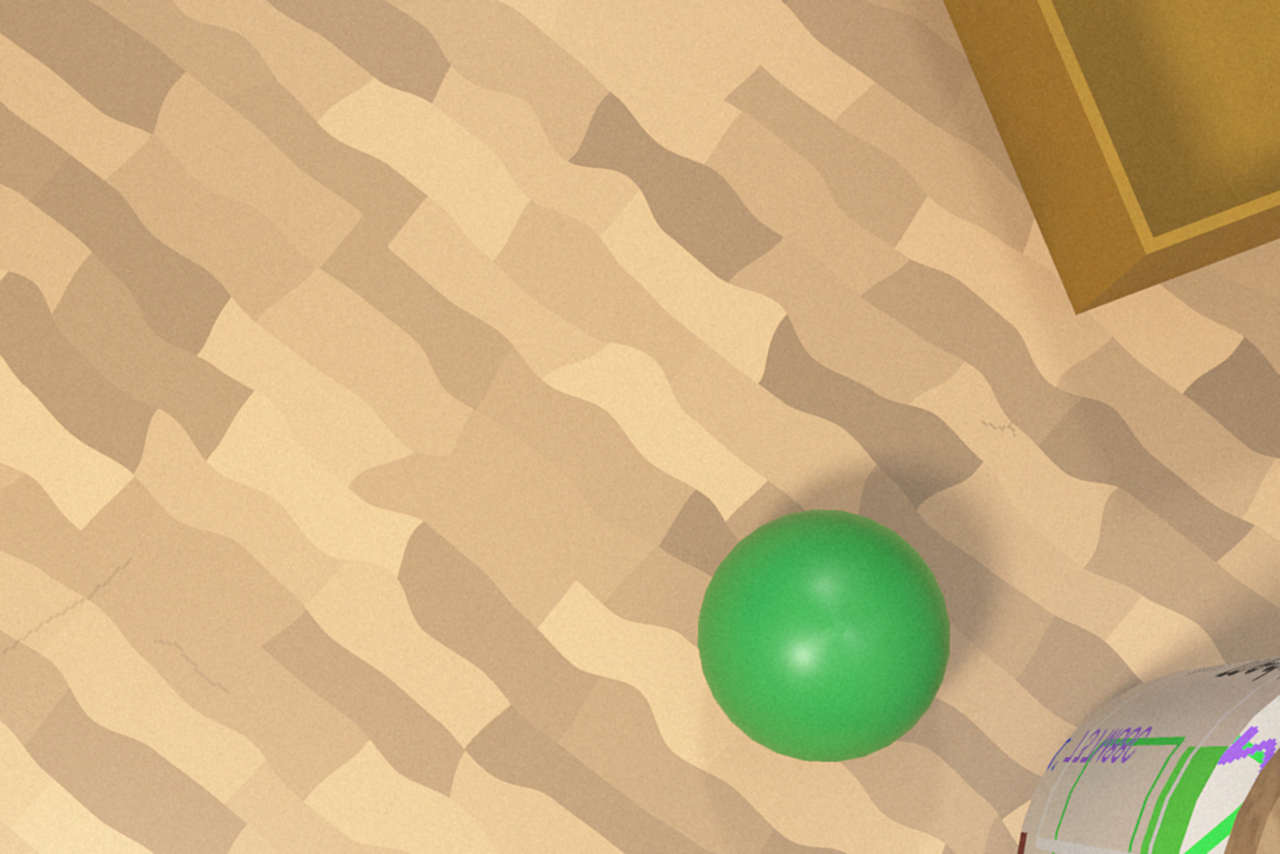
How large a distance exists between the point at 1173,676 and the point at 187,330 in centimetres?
17.3

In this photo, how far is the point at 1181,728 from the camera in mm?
280

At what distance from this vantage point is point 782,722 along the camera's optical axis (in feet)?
1.03

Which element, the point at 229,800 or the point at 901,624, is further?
the point at 229,800

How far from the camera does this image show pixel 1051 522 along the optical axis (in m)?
0.35

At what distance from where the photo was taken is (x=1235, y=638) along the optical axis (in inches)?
13.76

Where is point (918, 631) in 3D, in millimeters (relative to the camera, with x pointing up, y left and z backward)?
(-31, -42, -312)

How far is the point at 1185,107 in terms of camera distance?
0.36m

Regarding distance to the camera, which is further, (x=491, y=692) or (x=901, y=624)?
(x=491, y=692)

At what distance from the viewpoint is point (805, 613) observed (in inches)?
12.14

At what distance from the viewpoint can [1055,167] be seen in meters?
0.34

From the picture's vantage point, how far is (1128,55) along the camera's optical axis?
1.188 feet

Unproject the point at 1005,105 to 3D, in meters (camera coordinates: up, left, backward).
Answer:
(0.055, -0.062, -0.353)

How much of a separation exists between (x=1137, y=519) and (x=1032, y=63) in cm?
8.0

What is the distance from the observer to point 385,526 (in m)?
0.35

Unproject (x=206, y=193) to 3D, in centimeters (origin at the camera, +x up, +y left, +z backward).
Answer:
(4.0, 7.4, -35.5)

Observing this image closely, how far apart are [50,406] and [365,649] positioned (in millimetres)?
67

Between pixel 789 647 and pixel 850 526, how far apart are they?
0.02 metres

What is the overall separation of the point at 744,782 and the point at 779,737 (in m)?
0.03
